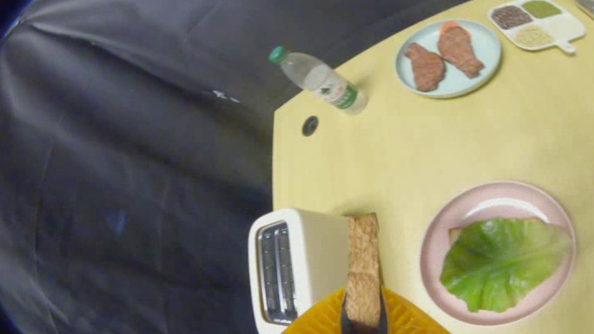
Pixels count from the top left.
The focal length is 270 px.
[request] Checking: how far is the bottom bread at [455, 234] from my camera right now?
[reply] 30.2 cm.
[request] Estimate how far from the lens the lettuce leaf at [503, 262] is.
[reply] 23.2 cm.
[request] Compare the depth of the spot at [330, 304] and the blue plate at [485, 39]; which is closer to the camera?
[reply] The spot at [330, 304].
[request] Which is the far one, the table at [576, 117] or the spot at [420, 71]?
[reply] The spot at [420, 71].
[request] Which is at less depth: the spot at [266, 302] or the spot at [256, 236]?
[reply] The spot at [266, 302].
[request] Work out which of the spot at [558, 139] and the spot at [418, 149] is closer to the camera.
[reply] The spot at [558, 139].
[request] Estimate the camera's range to the spot at [493, 220].
[reply] 26.0 cm.
